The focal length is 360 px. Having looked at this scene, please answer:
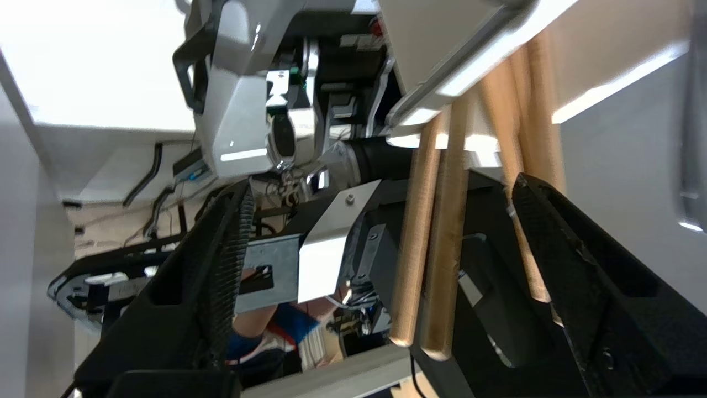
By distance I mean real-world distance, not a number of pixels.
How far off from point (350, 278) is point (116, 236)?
4.596 feet

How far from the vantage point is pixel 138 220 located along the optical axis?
55.61 inches

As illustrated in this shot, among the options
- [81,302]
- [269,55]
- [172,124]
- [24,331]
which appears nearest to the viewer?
[81,302]

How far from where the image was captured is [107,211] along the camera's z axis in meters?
1.30

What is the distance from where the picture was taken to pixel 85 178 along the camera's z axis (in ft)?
3.59

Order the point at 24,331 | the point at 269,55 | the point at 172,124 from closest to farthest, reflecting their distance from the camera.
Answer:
the point at 269,55 → the point at 24,331 → the point at 172,124

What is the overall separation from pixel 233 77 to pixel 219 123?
0.385 ft

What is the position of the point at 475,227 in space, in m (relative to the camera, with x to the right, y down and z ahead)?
(0.140, 0.026, 0.401)

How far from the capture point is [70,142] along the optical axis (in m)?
0.94

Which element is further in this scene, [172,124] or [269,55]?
[172,124]

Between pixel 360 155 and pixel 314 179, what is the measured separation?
0.881ft

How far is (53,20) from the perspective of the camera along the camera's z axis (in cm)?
67.5

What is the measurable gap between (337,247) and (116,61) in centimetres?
71.7

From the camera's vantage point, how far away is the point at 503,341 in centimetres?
39.2

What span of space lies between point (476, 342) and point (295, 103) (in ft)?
2.22

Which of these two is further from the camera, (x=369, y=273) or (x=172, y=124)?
(x=172, y=124)

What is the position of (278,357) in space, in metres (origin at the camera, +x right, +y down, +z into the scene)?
(-0.289, 0.620, 1.456)

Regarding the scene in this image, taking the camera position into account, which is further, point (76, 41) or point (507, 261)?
point (76, 41)

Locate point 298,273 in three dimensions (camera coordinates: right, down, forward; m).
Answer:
(-0.057, 0.077, 0.403)

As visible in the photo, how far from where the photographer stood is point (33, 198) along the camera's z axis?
0.84 m

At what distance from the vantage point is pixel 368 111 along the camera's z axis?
69.9 cm

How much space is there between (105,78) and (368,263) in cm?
75.6

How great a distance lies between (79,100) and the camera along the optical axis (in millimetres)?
834
